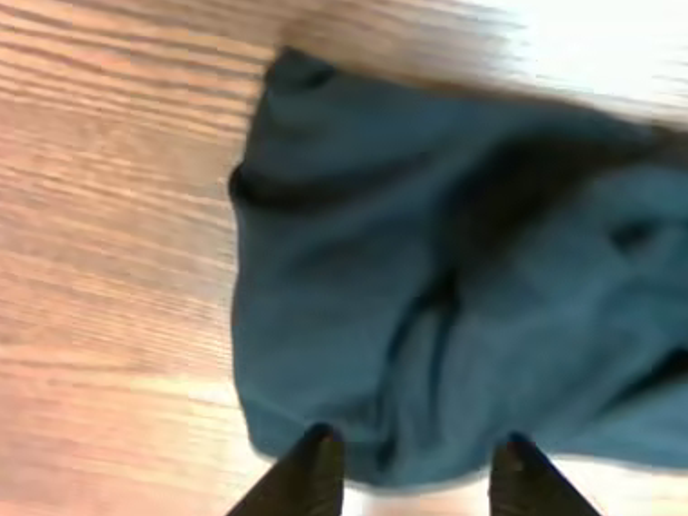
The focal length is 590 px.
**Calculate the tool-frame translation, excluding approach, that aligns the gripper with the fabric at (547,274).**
Go 50 mm to the right and 40 mm down.

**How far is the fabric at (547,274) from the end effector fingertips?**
149 mm, roughly.

